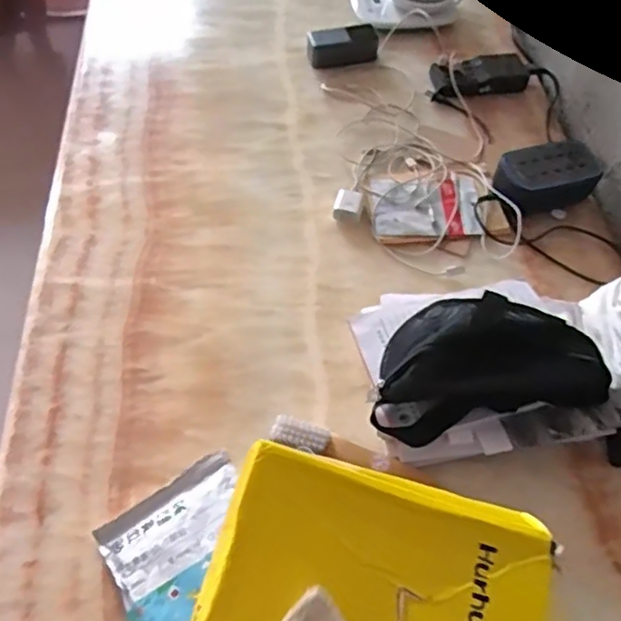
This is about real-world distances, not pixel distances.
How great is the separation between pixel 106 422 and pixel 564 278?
68.8cm

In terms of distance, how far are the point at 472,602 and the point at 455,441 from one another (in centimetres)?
39.9

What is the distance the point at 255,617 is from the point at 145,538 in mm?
405

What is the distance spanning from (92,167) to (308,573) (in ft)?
2.832

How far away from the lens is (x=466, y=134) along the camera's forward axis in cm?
107.4

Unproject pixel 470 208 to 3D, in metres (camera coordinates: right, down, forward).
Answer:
(0.251, -0.159, 0.973)

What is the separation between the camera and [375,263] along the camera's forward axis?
0.935 meters

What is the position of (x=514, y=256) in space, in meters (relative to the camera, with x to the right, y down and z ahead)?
(0.311, -0.083, 0.949)

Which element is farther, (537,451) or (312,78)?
(312,78)

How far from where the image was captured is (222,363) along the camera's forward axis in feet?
2.713

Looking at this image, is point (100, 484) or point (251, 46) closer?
point (100, 484)

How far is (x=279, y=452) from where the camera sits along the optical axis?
0.358m

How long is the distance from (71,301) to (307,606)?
675 millimetres

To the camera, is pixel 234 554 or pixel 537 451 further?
pixel 537 451

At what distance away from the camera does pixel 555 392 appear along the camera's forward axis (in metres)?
0.743

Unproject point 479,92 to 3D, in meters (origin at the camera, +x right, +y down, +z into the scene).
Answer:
(0.307, -0.398, 1.133)

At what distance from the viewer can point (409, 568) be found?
1.143 feet

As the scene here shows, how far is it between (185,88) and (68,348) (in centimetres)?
54.9

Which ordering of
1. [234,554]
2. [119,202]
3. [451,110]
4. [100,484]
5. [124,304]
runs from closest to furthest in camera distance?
[234,554], [100,484], [124,304], [119,202], [451,110]

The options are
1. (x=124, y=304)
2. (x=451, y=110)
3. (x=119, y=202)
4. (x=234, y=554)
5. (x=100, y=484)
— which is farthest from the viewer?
(x=451, y=110)

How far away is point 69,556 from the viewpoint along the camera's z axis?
69.7 centimetres

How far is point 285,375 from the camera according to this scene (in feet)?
2.651

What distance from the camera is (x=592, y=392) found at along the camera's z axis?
0.742 meters
